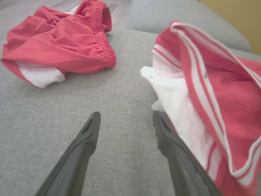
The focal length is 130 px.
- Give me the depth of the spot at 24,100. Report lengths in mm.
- 156 mm
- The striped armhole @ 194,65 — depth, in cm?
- 14.4 cm
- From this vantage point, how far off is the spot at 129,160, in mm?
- 128 mm
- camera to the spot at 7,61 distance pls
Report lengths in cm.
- 14.8 cm
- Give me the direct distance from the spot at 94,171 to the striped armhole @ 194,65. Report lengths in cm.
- 14.6 cm
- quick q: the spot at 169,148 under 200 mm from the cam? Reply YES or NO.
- YES
